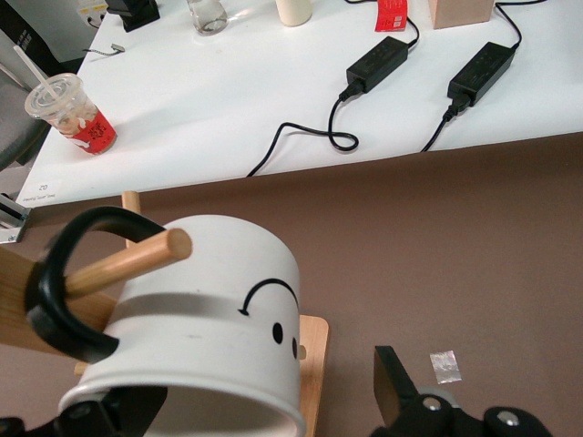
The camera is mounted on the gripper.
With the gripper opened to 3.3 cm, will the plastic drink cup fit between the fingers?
no
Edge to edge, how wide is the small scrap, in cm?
2.5
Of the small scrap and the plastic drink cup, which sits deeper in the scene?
plastic drink cup
